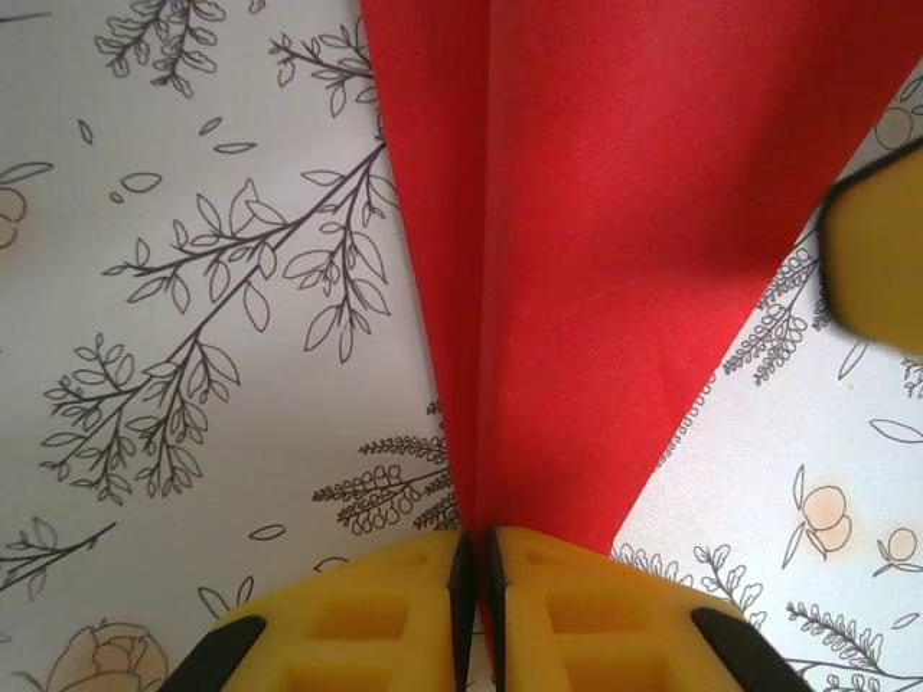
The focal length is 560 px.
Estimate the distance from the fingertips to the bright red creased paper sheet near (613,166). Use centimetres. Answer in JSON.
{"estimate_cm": 7}
